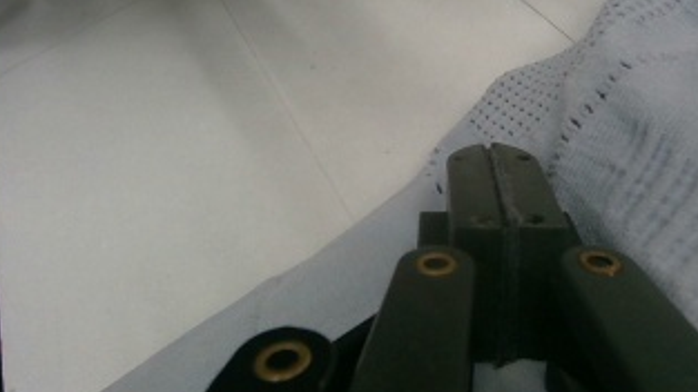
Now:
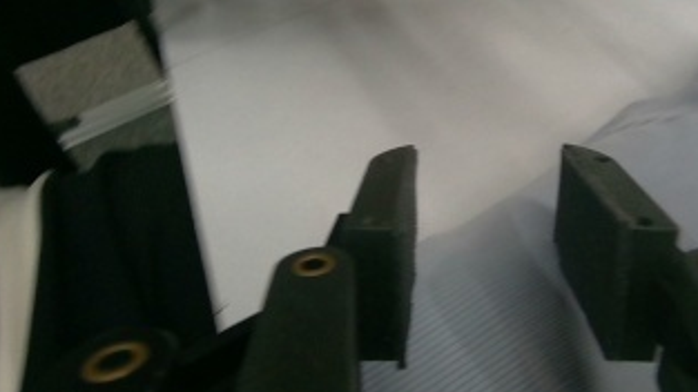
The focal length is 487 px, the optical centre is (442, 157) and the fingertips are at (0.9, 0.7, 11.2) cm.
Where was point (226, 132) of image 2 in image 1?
[42, 157]
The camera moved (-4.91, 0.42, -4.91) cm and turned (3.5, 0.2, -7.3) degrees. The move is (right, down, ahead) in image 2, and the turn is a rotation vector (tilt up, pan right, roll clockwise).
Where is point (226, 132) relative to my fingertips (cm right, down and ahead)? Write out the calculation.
In image 1: (42, 157)
Lens distortion: small
Without the rotation = (42, 157) rotated by (-3.5, -0.2, 7.3) degrees = (41, 136)
Disparity in x = 41 - 226 = -185 px
Pixels from centre = 41 - 442 = -401 px
Depth = (focal length * move right - pixels from centre * move ahead) / disparity = (487 * (-4.91) - (-401) * (-4.91)) / (-185) = (-2391.17 - 1968.91) / (-185) = -4360.08 / (-185) = 23.6 cm
Right of the camera = (x - centre x) * depth / focal length = (226 - 442) * 23.6 / 487 = -10.5 cm
Down from the camera = (y - centre y) * depth / focal length = (132 - 157) * 23.6 / 487 = -1.2 cm
From the fingertips = (right, down, depth) - fingertips = (-10.5, -1.2, 23.6) - (0.9, 0.7, 11.2) = (-11.4, -1.9, 12.4) cm
Would closing now pinch that exact spot? no
